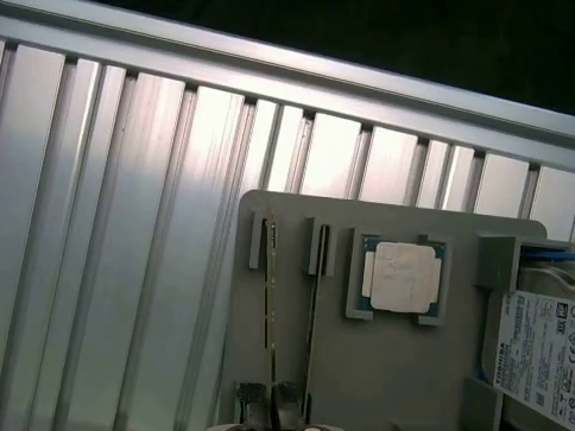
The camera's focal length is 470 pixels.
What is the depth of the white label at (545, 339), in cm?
24.7
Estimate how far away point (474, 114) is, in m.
0.314
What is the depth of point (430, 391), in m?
0.309
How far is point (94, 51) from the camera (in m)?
0.305
